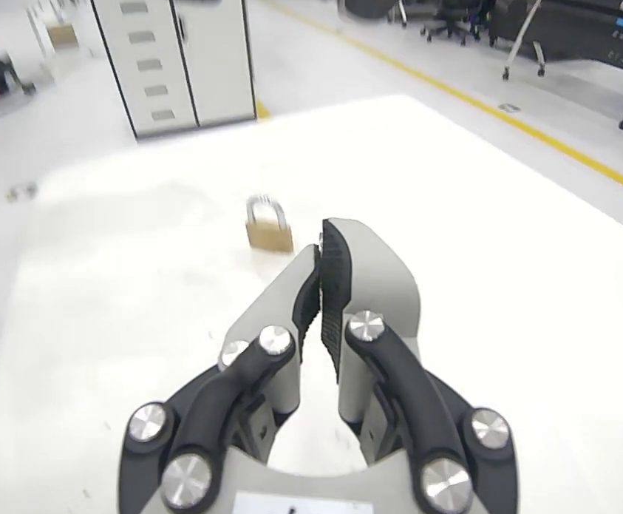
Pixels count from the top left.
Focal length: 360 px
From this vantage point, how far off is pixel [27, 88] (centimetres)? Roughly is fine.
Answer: around 266 centimetres
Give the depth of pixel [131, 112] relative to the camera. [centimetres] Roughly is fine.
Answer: around 207 centimetres
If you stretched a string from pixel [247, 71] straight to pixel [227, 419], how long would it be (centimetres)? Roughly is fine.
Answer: around 246 centimetres
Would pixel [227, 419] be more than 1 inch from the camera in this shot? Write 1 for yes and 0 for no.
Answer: 1
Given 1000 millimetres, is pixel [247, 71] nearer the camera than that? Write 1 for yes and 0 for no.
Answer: 0
